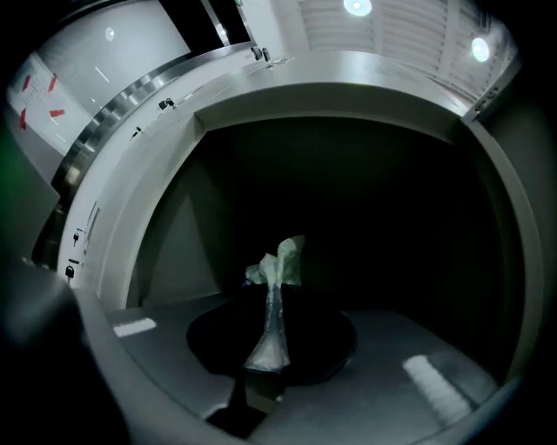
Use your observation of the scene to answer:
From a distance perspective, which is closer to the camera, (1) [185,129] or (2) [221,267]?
(1) [185,129]

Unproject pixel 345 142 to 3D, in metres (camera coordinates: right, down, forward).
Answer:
(0.061, -0.073, 0.102)

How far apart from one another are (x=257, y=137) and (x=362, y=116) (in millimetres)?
100

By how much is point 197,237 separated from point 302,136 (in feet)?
0.547

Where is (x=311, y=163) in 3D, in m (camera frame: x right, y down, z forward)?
(0.038, -0.067, 0.143)

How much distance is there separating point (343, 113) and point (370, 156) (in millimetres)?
53

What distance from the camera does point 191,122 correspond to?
0.105 m

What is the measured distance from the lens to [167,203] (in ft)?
0.353

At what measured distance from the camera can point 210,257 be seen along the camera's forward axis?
17.9 centimetres

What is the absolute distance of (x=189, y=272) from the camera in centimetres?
14.4

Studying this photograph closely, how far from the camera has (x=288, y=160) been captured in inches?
5.79

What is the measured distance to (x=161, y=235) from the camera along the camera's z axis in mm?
105

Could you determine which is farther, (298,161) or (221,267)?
(221,267)

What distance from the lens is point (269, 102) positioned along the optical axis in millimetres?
87

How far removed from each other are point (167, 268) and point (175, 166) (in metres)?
0.107

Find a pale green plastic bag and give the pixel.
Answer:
(280, 261)

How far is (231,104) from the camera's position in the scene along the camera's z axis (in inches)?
3.78

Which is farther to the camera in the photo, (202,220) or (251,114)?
(202,220)
